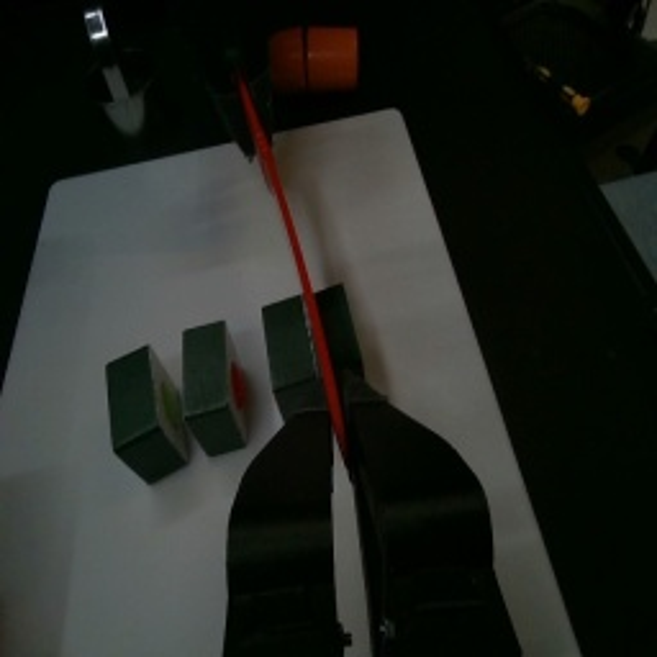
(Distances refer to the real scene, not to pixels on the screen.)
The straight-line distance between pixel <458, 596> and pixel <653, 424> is 144 mm.
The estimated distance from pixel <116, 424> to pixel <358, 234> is 133 mm.
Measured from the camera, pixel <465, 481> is 78 mm away.
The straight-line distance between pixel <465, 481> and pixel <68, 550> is 160 mm.
